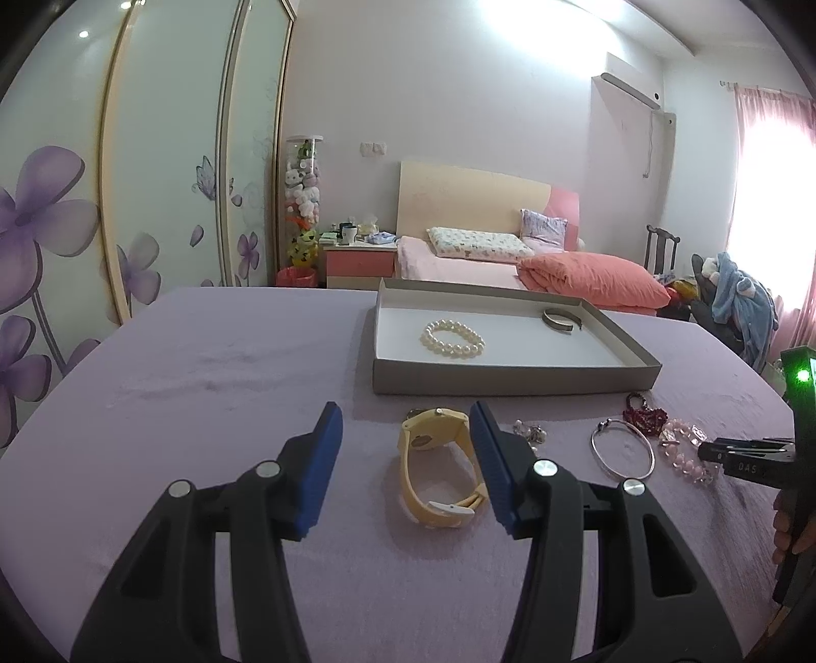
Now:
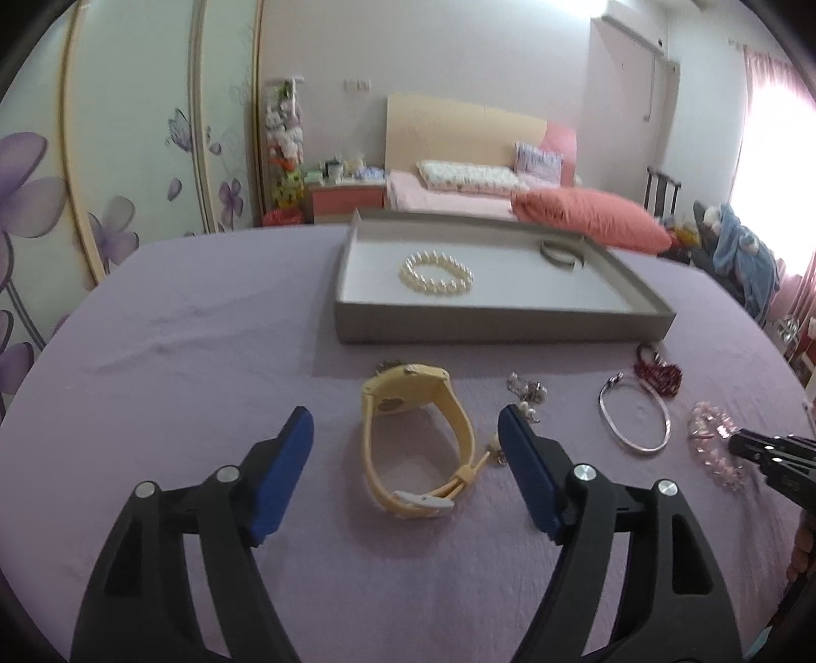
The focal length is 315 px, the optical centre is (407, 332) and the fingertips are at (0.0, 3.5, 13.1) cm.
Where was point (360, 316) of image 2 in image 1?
[390, 371]
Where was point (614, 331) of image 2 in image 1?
[606, 384]
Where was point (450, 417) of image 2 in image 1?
[468, 451]
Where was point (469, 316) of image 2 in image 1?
[481, 374]
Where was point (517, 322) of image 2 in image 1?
[522, 378]
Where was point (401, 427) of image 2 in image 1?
[429, 460]
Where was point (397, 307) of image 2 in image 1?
[420, 365]
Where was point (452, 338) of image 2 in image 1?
[466, 392]
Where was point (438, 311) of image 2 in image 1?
[455, 369]
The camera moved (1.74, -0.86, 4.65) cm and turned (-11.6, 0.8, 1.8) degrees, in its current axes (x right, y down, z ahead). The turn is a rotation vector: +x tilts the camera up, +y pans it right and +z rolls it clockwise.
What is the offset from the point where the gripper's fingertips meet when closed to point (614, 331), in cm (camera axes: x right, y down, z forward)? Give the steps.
In image 1: (606, 384)
Lens distortion: too large to triangulate
Depth ≈ 23.2 cm
Right of the camera ≈ 18.1 cm
Down from the camera ≈ -0.1 cm
Offset = (right, down, depth) - fingertips = (18.1, -0.1, 23.2) - (0.0, 3.5, 13.1) = (18.1, -3.6, 10.1) cm
Between the fingers? no
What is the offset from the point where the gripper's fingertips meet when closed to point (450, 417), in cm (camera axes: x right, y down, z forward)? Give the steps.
In image 1: (468, 451)
Lens distortion: too large to triangulate
Depth ≈ 16.1 cm
Right of the camera ≈ 2.2 cm
Down from the camera ≈ 4.5 cm
Offset = (right, down, depth) - fingertips = (2.2, 4.5, 16.1) - (0.0, 3.5, 13.1) = (2.2, 1.0, 3.0) cm
Between the fingers? no
